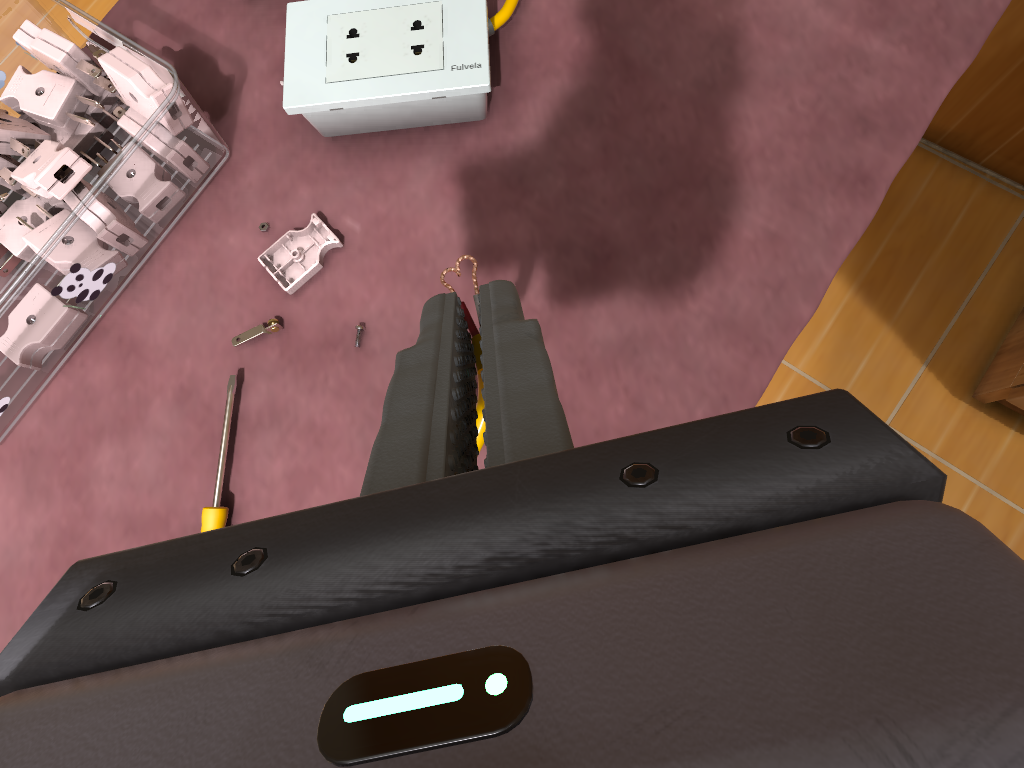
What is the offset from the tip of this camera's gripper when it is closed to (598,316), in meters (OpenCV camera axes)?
(0.060, -0.018, 0.133)

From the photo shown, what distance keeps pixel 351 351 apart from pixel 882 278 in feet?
2.665

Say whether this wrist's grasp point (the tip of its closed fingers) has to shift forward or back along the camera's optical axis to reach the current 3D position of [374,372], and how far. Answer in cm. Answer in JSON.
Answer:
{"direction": "forward", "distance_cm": 14.0}

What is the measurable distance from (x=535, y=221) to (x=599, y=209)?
3.8 cm

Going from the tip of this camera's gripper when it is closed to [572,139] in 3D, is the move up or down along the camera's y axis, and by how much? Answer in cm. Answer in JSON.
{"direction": "up", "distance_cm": 12.8}

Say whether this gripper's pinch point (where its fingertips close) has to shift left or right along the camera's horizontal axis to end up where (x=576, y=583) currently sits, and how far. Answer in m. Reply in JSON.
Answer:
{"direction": "right", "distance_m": 0.018}

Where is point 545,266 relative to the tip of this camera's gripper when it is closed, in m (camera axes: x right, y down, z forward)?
(0.031, -0.048, 0.142)

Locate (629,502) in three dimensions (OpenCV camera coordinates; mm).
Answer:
(14, 14, 65)

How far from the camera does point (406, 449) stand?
10.5cm

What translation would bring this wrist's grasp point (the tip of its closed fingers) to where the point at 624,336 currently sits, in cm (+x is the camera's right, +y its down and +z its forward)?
(7.4, -0.6, 12.9)

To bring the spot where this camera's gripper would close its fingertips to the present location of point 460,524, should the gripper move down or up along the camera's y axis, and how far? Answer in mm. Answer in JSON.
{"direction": "down", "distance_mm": 38}

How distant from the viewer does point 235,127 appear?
367mm

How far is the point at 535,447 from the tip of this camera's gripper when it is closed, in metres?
0.095

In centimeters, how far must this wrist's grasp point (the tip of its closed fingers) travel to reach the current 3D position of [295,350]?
18.7

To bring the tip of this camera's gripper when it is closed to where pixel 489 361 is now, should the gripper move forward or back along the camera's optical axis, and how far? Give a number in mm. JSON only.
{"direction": "back", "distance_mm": 54}

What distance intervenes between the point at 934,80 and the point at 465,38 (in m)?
0.271

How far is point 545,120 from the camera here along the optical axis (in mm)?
346

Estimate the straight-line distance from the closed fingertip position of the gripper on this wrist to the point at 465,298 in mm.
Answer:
147

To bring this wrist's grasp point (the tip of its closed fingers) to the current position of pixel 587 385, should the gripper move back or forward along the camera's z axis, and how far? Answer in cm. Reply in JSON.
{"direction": "forward", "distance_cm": 12.6}

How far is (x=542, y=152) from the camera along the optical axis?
342 mm
